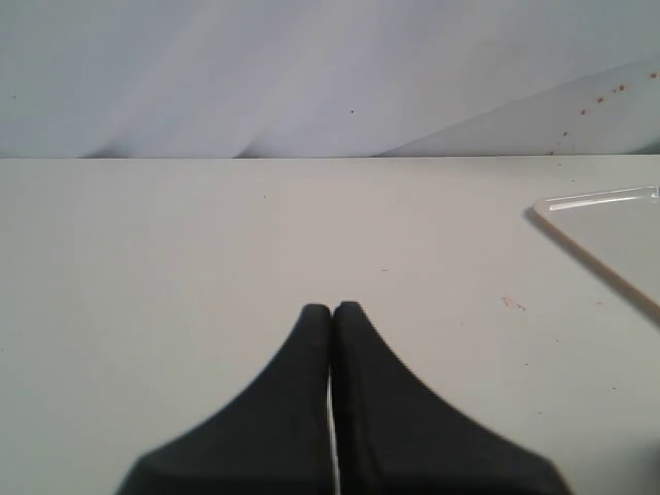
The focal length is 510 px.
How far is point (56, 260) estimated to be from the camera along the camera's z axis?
0.482 meters

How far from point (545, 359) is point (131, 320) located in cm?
31.7

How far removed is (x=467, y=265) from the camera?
1.572 ft

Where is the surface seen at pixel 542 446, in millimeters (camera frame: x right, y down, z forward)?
(130, 134, 309)

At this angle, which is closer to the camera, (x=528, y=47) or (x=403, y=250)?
(x=403, y=250)

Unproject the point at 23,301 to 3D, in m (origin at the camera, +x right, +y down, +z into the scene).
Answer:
(-0.254, 0.065, 0.428)

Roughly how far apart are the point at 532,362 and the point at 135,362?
286 millimetres

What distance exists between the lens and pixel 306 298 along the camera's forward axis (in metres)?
0.432

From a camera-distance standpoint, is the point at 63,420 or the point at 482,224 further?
the point at 482,224

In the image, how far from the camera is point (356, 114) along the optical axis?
0.691 metres

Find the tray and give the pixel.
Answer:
(608, 232)

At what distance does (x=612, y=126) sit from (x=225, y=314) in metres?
0.624

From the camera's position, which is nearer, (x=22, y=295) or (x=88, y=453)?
(x=88, y=453)

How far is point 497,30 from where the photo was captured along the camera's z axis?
639 millimetres

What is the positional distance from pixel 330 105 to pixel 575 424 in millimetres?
481

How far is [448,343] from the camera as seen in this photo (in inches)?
15.19

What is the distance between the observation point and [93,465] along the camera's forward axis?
0.297 meters

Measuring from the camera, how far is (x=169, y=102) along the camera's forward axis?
0.662 meters
